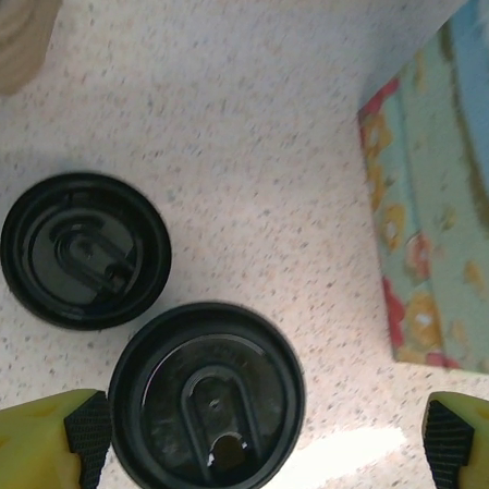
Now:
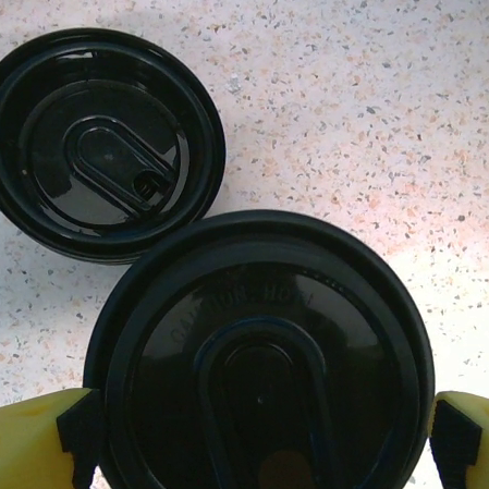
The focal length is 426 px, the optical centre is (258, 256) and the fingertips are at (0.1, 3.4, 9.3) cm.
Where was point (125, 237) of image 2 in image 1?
[102, 314]
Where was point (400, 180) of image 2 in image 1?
[288, 260]
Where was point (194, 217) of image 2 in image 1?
[150, 297]
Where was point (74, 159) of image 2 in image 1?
[62, 256]
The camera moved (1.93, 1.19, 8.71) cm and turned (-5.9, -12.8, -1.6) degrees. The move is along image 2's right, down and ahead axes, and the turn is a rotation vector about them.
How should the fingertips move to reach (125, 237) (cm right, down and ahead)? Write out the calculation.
Match in image 1: (102, 314)
Lens distortion: small
Without the rotation = (102, 314) rotated by (5.9, 12.8, 1.6) degrees = (203, 265)
Shift in x = 203 - 125 = 78 px
Pixels from centre = 203 - 258 = -55 px
Depth = (focal length * move right - pixels from centre * move ahead) / shift = (426 * 1.93 - (-55) * 8.71) / 78 = (822.18 - (-479.05)) / 78 = 1301.23 / 78 = 16.7 cm
Right of the camera = (x - centre x) * depth / focal length = (125 - 258) * 16.7 / 426 = -5.2 cm
Down from the camera = (y - centre y) * depth / focal length = (237 - 256) * 16.7 / 426 = -0.7 cm
From the fingertips = (right, down, depth) - fingertips = (-5.2, -0.7, 16.7) - (0.1, 3.4, 9.3) = (-5.3, -4.1, 7.4) cm
Between the fingers? no
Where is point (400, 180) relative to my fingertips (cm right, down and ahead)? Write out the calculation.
Match in image 1: (288, 260)
Lens distortion: small
Without the rotation = (288, 260) rotated by (5.9, 12.8, 1.6) degrees = (388, 217)
Shift in y = 217 - 180 = 37 px
Pixels from centre = 217 - 256 = -39 px
Depth = (focal length * move down - pixels from centre * move ahead) / shift = (426 * 1.19 - (-39) * 8.71) / 37 = (506.94 - (-339.69)) / 37 = 846.63 / 37 = 22.9 cm
Right of the camera = (x - centre x) * depth / focal length = (400 - 258) * 22.9 / 426 = 7.6 cm
Down from the camera = (y - centre y) * depth / focal length = (180 - 256) * 22.9 / 426 = -4.1 cm
From the fingertips = (right, down, depth) - fingertips = (7.6, -4.1, 22.9) - (0.1, 3.4, 9.3) = (7.5, -7.5, 13.6) cm
Between the fingers? no
